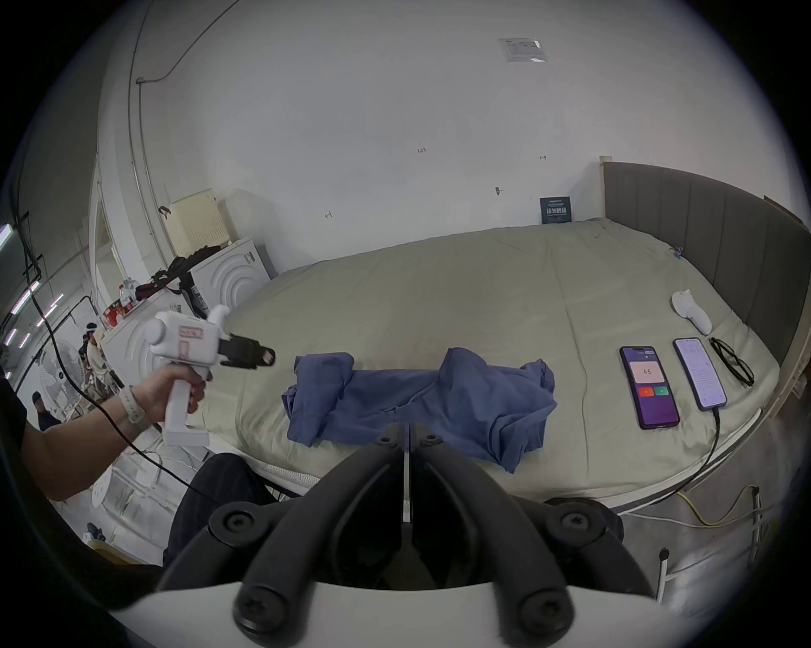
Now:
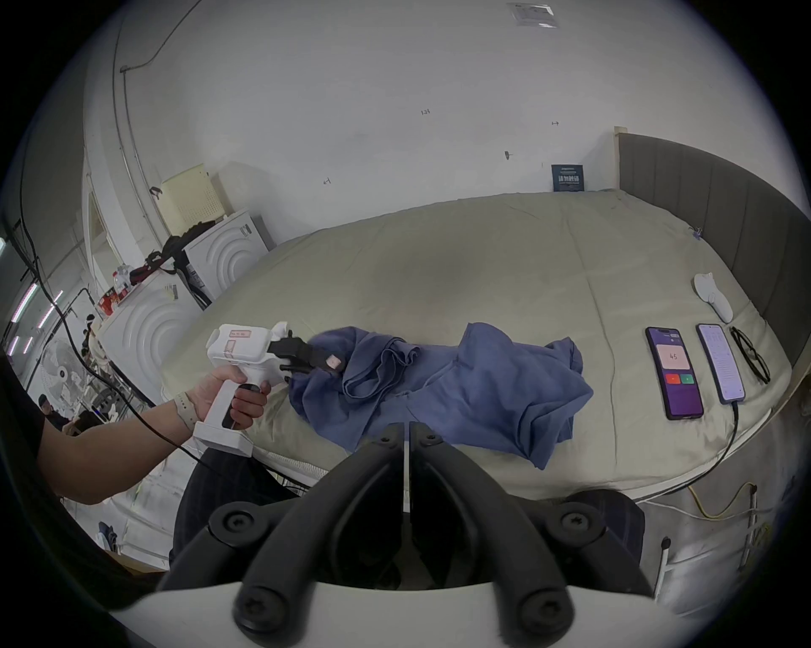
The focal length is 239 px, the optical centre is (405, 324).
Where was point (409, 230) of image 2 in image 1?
[404, 264]
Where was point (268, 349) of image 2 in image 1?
moved
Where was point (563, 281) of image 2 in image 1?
[542, 309]
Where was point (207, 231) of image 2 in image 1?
[212, 256]
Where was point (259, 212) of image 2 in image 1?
[263, 241]
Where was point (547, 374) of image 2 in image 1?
[515, 390]
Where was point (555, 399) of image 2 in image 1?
[521, 411]
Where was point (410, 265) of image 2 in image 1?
[402, 298]
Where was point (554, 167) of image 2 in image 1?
[542, 200]
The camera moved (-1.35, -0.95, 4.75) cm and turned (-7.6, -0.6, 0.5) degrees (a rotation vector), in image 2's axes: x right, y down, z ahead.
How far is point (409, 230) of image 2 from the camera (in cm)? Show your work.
In image 1: (404, 264)
Lens distortion: small
Corrected for the turn = (404, 264) rotated by (7.6, 0.6, -0.5) degrees = (406, 229)
Disparity in x = 406 − 409 = -3 px, too small to triangulate
Depth by eye ≈ 82.3 cm
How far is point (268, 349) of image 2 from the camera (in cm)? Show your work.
In image 1: it moved, so can't triangulate
Depth by eye ≈ 31.9 cm
